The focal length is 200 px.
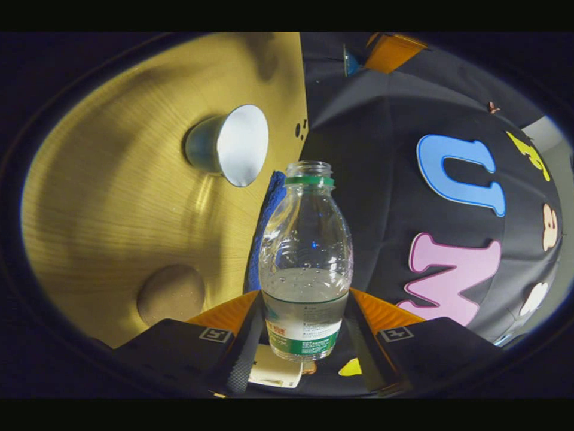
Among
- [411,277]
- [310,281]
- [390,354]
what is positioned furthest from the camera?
[411,277]

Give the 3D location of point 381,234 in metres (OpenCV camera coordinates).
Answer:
(0.267, 0.056, 0.511)

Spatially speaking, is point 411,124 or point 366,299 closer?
point 366,299

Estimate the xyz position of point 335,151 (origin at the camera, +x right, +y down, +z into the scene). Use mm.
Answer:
(172, -265, 665)

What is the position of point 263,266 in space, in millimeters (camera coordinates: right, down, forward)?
(-15, 35, 119)

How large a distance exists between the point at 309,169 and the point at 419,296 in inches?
19.64

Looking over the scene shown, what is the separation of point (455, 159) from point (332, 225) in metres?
0.727

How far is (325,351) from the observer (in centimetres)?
11.4

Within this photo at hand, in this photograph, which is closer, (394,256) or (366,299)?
(366,299)

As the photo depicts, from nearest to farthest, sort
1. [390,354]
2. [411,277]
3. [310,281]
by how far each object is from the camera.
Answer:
[390,354] → [310,281] → [411,277]

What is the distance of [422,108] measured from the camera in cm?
48.7

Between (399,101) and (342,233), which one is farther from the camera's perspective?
(399,101)

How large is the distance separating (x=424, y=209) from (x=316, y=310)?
21.48 inches

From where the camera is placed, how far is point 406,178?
0.540 metres

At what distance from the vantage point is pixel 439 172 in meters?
0.497

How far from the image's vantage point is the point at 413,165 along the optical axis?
1.788ft

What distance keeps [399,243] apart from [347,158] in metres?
0.374

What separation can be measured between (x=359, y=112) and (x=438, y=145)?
0.318 meters

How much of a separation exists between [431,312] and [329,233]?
0.501 metres

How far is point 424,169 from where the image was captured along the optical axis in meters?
0.522

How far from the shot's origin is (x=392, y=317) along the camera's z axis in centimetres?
8.6

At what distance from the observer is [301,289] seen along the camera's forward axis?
10.5 centimetres

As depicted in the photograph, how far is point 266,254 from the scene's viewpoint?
0.117 meters
